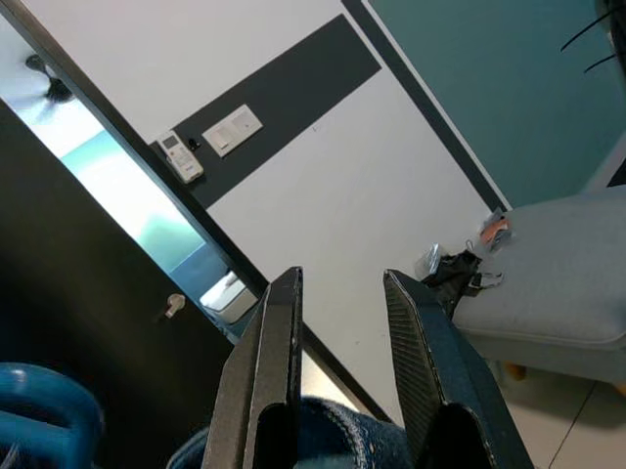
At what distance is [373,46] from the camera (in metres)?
1.239

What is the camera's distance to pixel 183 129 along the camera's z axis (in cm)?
99.2

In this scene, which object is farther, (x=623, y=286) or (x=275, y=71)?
(x=275, y=71)

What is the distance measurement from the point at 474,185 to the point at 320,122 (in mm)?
607

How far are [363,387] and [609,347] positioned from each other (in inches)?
23.86

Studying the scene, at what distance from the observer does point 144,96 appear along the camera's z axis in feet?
3.153

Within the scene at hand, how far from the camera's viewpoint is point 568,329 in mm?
813

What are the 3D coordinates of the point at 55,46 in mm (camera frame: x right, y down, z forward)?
(-579, -414, 897)

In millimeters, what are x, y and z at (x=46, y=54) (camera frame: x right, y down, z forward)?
(-599, -396, 897)

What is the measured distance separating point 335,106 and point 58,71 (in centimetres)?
70.5

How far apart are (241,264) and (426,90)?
33.03 inches

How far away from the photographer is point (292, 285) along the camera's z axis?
97mm

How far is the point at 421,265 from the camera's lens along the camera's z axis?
4.043ft

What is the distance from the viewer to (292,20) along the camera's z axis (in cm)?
113.1

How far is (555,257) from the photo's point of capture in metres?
0.951

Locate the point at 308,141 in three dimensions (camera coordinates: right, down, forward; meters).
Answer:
(-0.010, -0.250, 1.125)

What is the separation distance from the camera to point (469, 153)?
54.16 inches

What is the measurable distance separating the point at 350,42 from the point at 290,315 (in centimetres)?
127.2

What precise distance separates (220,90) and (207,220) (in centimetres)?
34.1

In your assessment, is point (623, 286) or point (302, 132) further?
point (302, 132)
